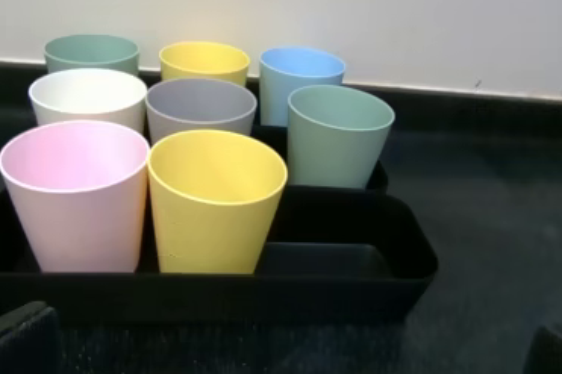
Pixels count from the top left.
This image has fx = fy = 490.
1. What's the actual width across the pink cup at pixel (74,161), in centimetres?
approximately 6.5 centimetres
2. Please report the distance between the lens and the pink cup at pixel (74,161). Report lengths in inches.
approximately 11.4 inches
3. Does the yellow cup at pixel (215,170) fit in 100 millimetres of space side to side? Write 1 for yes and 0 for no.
1
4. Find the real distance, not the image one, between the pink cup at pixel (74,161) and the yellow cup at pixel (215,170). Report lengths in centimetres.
approximately 8.4 centimetres
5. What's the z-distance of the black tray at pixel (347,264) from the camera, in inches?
approximately 13.7 inches
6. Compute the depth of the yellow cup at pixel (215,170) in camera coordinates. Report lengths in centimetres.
approximately 31.2 centimetres
